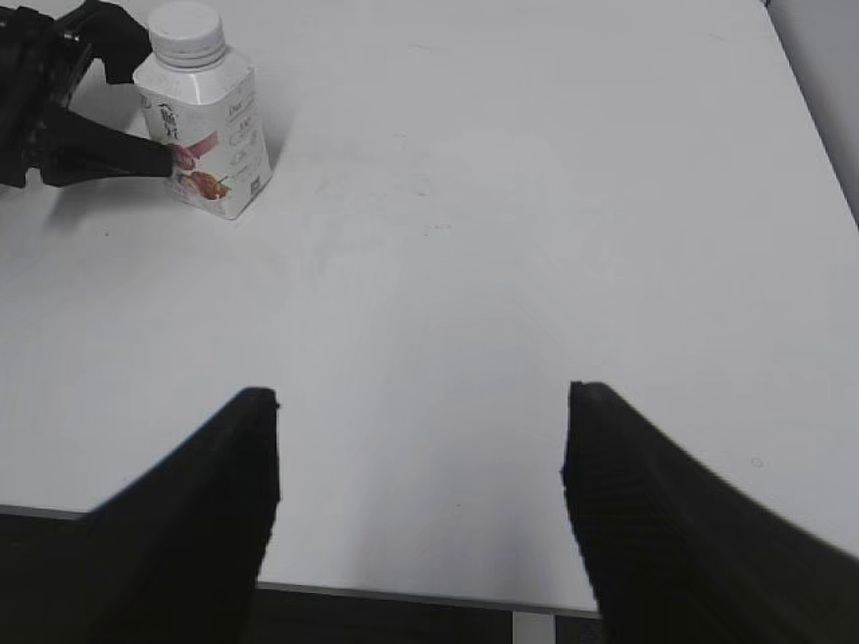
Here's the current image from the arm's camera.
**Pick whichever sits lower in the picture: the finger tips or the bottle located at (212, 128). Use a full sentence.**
In the picture, the finger tips appear lower than the bottle located at (212, 128).

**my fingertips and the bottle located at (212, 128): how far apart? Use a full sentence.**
The distance from the fingertips to the bottle located at (212, 128) is 32.7 cm.

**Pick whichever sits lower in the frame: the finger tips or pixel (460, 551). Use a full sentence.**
In the frame, pixel (460, 551) appears lower than the finger tips.

